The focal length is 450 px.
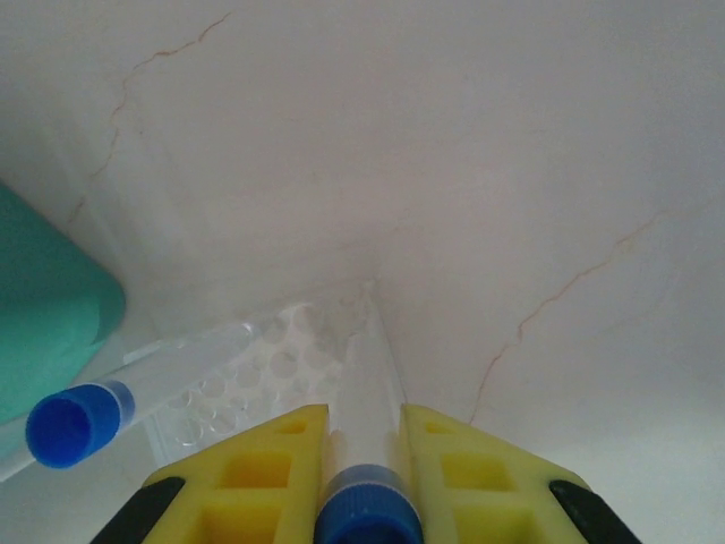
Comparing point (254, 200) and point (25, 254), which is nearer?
point (25, 254)

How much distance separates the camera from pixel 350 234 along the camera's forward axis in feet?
0.84

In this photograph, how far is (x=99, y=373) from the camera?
0.26m

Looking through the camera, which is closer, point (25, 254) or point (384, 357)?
point (25, 254)

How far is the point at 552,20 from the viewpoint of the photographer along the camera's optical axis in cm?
25.1

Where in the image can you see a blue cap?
[368,516]

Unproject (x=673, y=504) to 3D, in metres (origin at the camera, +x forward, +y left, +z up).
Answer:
(0.267, -0.189, -0.141)

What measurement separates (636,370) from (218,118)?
28.4 centimetres

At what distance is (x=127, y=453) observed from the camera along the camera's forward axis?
26.0cm

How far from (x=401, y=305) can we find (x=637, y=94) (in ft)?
0.60

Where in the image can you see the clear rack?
[266, 368]

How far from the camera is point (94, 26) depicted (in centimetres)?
24.7

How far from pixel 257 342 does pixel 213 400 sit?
4.2 cm

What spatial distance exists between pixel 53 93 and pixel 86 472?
0.721 ft

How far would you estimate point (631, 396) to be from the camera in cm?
26.3

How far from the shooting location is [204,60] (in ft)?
0.82

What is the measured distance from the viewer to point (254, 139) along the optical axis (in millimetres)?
252

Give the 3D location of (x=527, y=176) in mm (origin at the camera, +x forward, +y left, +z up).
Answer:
(255, -96, 55)
